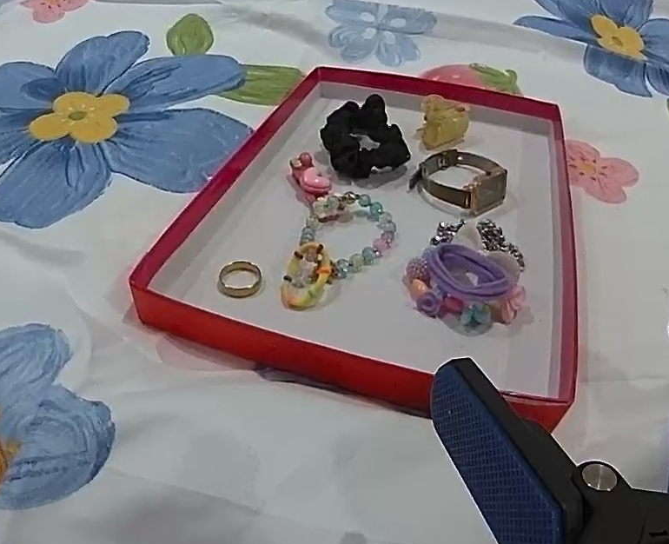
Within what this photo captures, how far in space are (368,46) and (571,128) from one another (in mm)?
211

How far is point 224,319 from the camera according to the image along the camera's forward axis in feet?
0.757

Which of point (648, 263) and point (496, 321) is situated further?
point (648, 263)

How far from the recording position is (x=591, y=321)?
27.0cm

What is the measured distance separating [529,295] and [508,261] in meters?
0.026

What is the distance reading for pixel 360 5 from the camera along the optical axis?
1.637 feet

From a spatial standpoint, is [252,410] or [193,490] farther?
[252,410]

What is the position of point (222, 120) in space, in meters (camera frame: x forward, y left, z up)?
(0.386, 0.082, 0.114)

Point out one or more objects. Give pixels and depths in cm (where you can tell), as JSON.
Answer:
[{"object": "black scrunchie", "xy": [364, 143], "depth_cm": 37.8}, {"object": "beaded bracelet", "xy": [353, 230]}, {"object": "gold ring", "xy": [239, 280]}, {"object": "watch", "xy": [462, 181]}, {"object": "red tray", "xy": [319, 352], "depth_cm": 22.2}]

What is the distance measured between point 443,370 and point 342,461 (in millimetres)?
74

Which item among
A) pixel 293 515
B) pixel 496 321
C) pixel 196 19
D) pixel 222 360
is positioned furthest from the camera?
pixel 196 19

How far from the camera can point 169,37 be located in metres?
0.472

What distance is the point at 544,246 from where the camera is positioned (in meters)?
0.314

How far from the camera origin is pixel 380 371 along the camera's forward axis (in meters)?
0.217

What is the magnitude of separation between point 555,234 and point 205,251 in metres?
0.216

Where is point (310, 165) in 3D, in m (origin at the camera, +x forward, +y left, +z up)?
(0.353, 0.015, 0.071)

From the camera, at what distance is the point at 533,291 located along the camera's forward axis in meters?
0.286

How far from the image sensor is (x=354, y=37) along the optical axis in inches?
19.32
